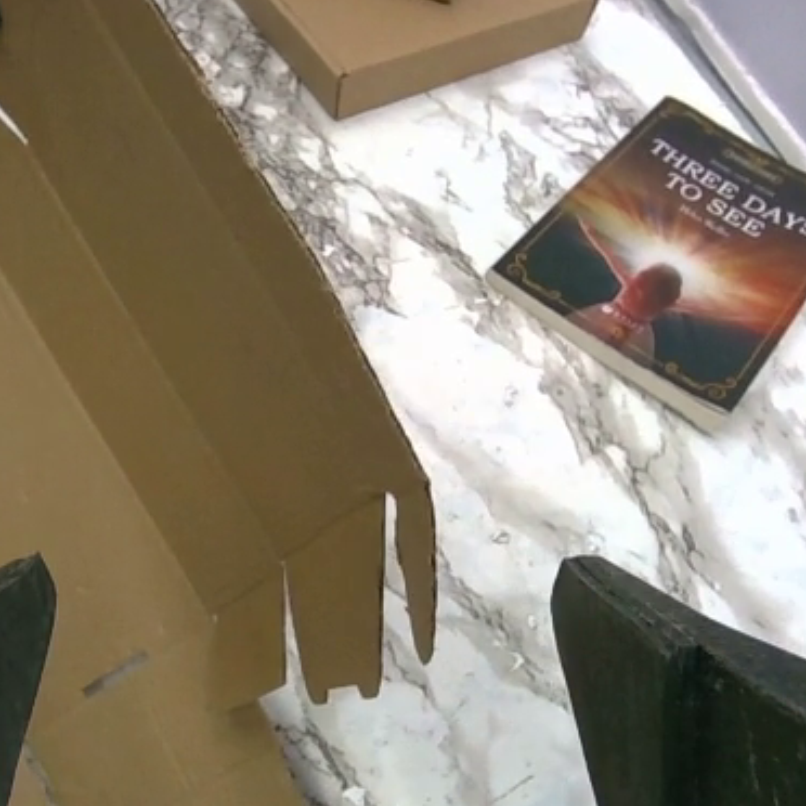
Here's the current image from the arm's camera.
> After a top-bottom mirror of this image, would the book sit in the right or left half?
right
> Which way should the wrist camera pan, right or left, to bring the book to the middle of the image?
right
